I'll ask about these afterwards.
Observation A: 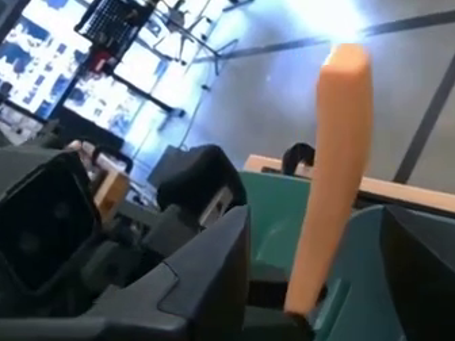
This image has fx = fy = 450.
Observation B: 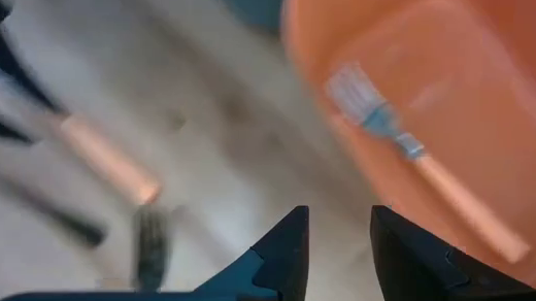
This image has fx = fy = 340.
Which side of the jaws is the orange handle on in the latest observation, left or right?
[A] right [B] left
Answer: A
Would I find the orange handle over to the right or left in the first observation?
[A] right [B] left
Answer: A
